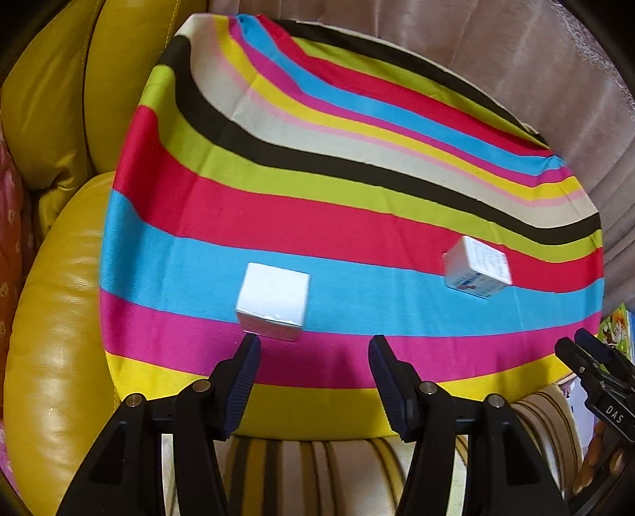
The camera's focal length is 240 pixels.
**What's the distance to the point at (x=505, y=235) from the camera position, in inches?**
11.6 in

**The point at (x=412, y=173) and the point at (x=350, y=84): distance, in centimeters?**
25.8 cm

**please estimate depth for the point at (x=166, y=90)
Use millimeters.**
130 mm

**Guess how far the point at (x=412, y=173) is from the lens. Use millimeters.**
297 mm

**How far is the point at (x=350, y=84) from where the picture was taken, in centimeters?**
37.4 cm

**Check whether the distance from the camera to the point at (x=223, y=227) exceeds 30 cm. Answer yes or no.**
no

